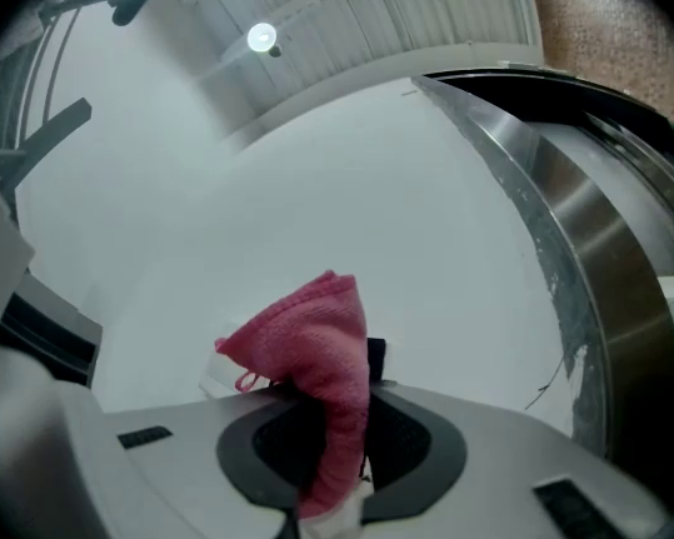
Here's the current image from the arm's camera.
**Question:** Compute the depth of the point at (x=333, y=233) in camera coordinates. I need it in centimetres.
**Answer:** 21.7 cm

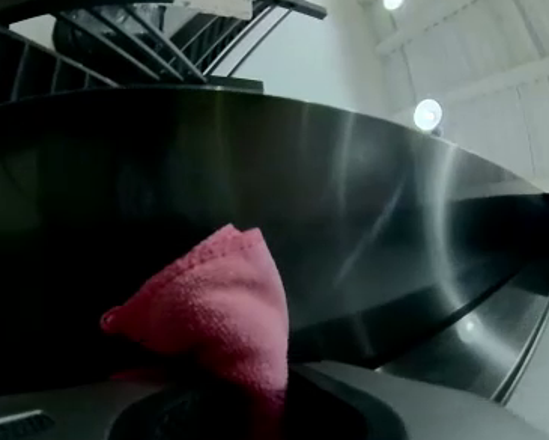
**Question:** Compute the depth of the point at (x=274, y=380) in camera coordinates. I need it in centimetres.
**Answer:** 7.8 cm

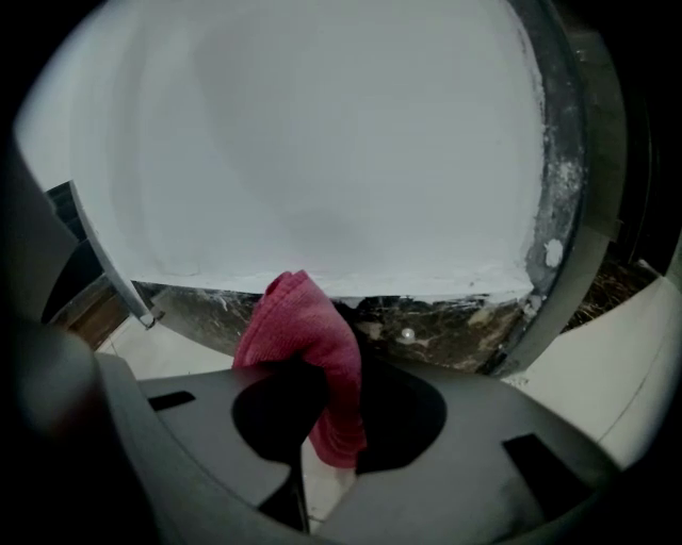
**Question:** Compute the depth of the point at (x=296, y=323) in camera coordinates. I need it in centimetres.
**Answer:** 7.9 cm

